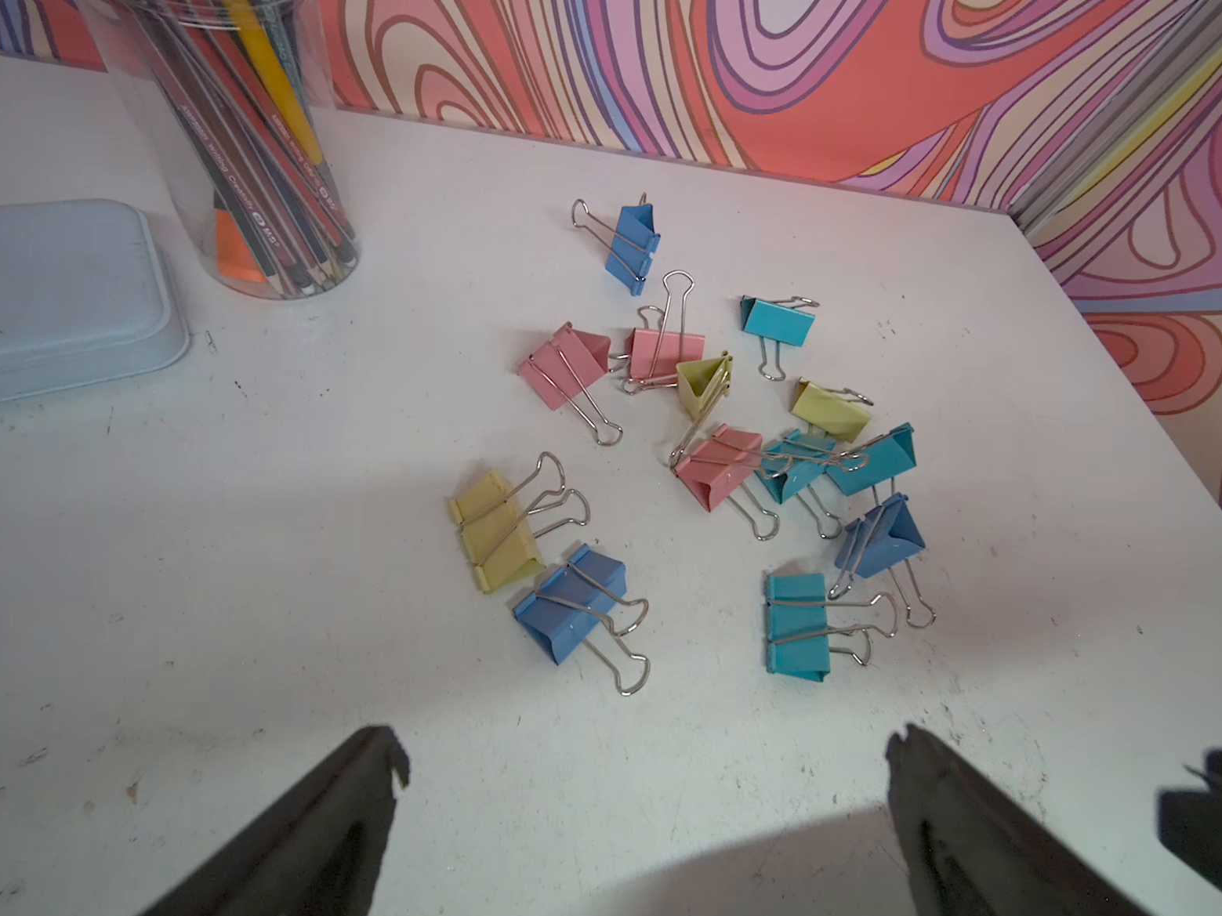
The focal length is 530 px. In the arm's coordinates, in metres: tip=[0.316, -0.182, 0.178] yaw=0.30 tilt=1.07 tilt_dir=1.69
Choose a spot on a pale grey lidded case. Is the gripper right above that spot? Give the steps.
Pale grey lidded case: pixel (23, 302)
Spot straight below the gripper: (523, 796)
Error right in the image: about -0.244 m
Error up in the image: about 0.175 m
Image right, in the arm's axes = (cos(yaw), sin(yaw)) = (cos(0.30), sin(0.30)) = (0.955, 0.296)
Image up, in the arm's axes = (-sin(yaw), cos(yaw)) = (-0.296, 0.955)
Move = error right * image right + error up * image up = -0.244 * (0.955, 0.296) + 0.175 * (-0.296, 0.955) = (-0.285, 0.095) m
New position = tip + move = (0.316, -0.182) + (-0.285, 0.095) = (0.031, -0.087) m
Distance to move = sqrt((-0.285)^2 + 0.095^2) = 0.300 m
Lined up (within 0.02 m)? 0.300 >= 0.02, so no
